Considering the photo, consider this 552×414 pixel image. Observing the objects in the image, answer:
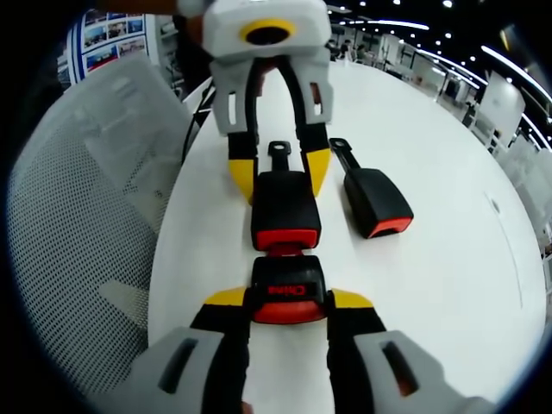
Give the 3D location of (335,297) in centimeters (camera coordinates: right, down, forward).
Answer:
(3.1, 5.0, 9.4)

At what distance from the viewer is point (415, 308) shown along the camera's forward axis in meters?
0.113

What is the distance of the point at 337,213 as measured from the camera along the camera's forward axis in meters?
0.170

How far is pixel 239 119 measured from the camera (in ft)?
0.418

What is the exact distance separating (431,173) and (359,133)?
143mm

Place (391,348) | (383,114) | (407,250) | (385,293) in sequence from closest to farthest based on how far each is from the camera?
(391,348)
(385,293)
(407,250)
(383,114)

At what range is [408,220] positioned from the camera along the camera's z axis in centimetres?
13.5

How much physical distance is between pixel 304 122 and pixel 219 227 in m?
0.115

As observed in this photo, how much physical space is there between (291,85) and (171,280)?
0.190 m

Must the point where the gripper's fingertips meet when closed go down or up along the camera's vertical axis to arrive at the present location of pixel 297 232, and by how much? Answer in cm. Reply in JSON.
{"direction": "up", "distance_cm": 4.7}

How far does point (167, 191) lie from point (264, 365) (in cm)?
21.0

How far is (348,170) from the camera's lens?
0.580 feet

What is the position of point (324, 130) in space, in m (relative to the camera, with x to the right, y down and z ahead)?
(0.035, -0.066, 0.136)

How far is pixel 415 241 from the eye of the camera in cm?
15.2

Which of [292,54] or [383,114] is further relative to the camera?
[383,114]

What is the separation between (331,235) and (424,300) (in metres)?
0.116

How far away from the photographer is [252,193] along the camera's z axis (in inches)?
6.38

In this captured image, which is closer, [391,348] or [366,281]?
[391,348]

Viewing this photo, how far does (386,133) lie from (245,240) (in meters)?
0.311

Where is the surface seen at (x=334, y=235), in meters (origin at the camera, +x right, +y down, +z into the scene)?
(0.046, 0.022, 0.156)

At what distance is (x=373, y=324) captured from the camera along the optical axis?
64mm

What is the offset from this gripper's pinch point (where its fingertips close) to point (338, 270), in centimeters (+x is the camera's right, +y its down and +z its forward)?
(4.2, -1.4, 1.2)

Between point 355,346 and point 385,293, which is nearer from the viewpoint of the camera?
point 355,346

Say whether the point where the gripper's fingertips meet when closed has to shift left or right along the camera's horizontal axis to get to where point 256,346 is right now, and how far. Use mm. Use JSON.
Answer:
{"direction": "left", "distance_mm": 22}

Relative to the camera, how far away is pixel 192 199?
176 mm

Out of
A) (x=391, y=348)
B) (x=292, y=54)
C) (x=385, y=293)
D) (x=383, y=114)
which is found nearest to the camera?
(x=391, y=348)

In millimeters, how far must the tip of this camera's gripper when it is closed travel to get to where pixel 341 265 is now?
50
